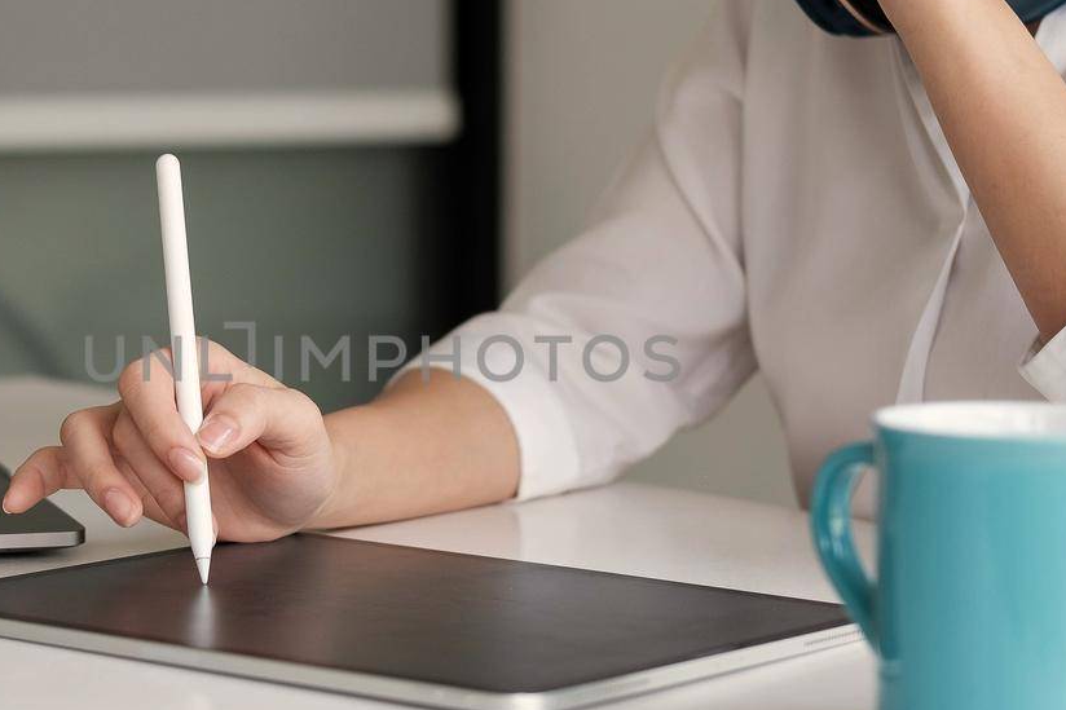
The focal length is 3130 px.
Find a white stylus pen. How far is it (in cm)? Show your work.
Pixel: (184, 351)
Edges: (167, 155), (205, 582)
Size in pixels = √((205 − 167)² + (582 − 155)²) = 429 px
Actual size ≈ 15.5 cm
Depth = focal length × actual size / size in pixels = 3130 × 15.5 / 429 = 113.1 cm
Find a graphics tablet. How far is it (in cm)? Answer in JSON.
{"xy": [395, 626], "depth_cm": 106.7}
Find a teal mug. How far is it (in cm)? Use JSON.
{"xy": [1009, 585], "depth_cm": 89.3}
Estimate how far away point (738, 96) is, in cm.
160.3
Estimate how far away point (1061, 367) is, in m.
1.172
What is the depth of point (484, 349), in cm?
151.4
